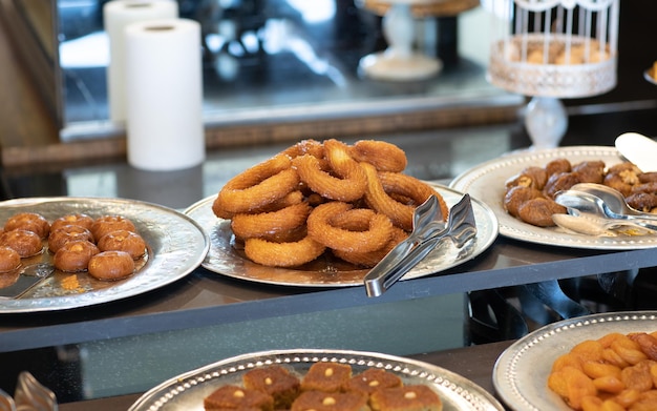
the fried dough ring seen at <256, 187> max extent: 0.12 m.
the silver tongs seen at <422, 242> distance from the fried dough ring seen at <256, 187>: 0.25 m.
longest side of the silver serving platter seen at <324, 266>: 0.40 m.
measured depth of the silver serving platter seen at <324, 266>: 2.16 m.
